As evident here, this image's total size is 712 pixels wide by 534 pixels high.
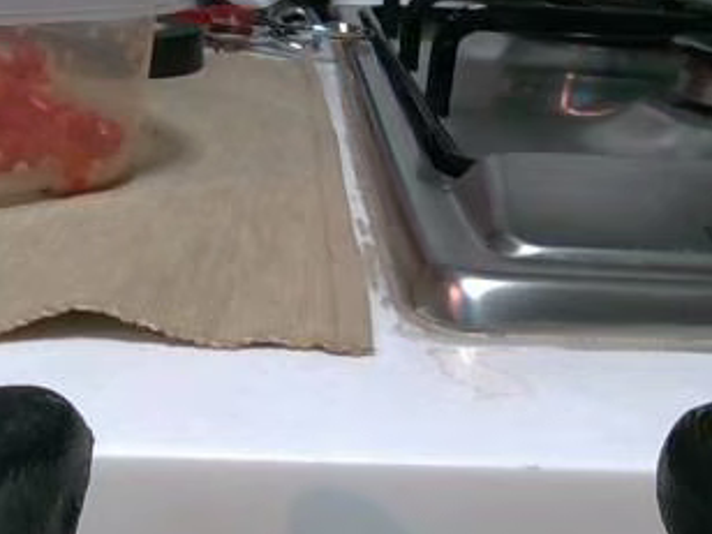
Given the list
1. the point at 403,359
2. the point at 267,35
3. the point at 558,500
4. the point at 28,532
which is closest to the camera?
the point at 28,532

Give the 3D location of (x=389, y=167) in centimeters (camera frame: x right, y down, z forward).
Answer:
(0.9, -2.9, 28.6)

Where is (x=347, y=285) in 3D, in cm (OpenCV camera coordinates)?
(-0.2, 0.4, 21.3)

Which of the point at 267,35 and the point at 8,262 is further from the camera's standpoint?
the point at 267,35

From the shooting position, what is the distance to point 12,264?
212 millimetres

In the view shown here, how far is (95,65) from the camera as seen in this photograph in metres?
0.242

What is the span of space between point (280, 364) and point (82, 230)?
81 millimetres

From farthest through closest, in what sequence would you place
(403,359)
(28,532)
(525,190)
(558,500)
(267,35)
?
(267,35)
(525,190)
(403,359)
(558,500)
(28,532)

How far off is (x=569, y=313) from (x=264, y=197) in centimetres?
10.3

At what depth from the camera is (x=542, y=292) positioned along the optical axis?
20.1 cm

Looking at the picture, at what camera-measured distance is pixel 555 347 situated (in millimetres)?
194

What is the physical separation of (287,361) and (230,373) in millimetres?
12

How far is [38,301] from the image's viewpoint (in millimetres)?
195

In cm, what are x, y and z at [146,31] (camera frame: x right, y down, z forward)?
(-5.5, -6.1, 24.7)

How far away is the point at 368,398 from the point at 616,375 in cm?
5.0

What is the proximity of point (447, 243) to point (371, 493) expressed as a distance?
7.8cm

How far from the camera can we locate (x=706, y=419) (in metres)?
0.097

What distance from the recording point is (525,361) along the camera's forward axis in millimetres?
188

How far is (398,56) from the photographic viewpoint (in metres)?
0.450

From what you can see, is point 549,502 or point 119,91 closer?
point 549,502

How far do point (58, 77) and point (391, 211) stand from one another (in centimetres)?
9.2

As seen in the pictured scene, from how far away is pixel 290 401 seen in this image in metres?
0.169

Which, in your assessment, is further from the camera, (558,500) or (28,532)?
(558,500)
